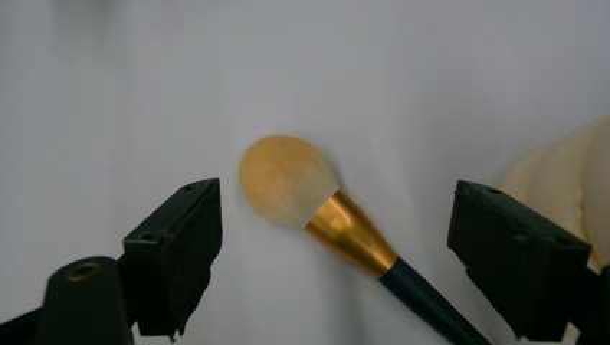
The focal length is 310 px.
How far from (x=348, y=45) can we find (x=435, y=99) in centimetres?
7.0

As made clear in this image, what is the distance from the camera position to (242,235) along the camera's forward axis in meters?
0.18

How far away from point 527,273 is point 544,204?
80mm

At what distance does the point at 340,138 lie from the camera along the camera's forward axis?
19.7 cm

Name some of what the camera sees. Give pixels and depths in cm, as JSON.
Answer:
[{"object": "brush", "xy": [317, 206], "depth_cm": 16.5}]

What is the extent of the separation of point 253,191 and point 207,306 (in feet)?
0.23

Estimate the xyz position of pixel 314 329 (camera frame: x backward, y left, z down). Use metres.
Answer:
(-0.166, -0.005, 0.084)

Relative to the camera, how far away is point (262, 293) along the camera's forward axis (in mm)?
172

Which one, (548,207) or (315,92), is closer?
(548,207)

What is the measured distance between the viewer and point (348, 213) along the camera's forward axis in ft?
0.54

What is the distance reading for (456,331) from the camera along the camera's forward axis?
15.8 cm

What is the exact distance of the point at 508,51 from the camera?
212mm

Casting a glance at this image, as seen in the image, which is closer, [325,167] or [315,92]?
[325,167]

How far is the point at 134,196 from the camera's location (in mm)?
191

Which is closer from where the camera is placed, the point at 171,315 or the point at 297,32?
the point at 171,315

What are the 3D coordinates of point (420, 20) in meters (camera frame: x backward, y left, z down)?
(-0.222, -0.083, -0.108)

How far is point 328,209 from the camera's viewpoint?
6.50 inches

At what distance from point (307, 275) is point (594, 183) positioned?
0.13m
